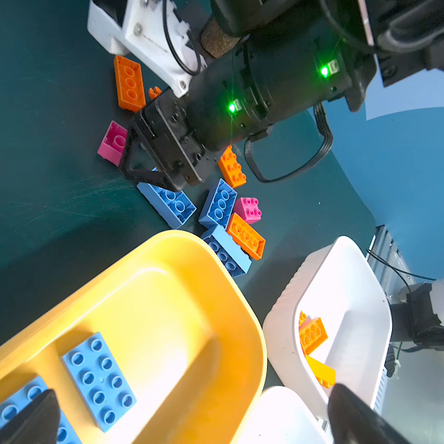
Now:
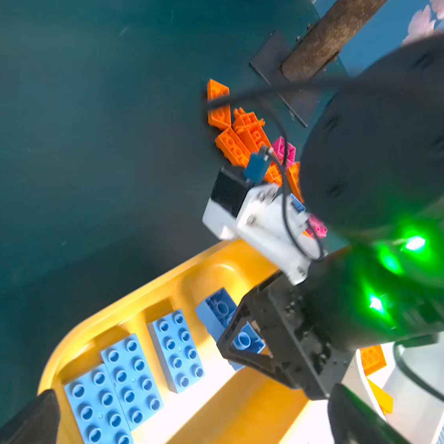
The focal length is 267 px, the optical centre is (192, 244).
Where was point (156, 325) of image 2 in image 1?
[68, 359]
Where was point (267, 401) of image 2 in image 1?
[210, 410]
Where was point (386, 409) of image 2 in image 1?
[330, 383]
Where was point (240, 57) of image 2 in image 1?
hidden
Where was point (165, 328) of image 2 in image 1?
[79, 360]
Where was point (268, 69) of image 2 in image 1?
hidden
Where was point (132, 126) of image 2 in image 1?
[17, 116]
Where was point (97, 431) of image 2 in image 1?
out of view
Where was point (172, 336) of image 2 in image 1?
[90, 367]
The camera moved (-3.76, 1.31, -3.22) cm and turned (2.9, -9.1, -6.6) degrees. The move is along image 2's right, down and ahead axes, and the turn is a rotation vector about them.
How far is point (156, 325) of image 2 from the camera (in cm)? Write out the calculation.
Match in image 1: (68, 359)
Lens distortion: small, but non-square pixels can throw off triangulation
Depth by eye: about 24.2 cm
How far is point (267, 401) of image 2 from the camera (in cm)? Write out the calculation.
Match in image 1: (210, 410)
Lens distortion: small, but non-square pixels can throw off triangulation
Depth by eye: about 27.2 cm
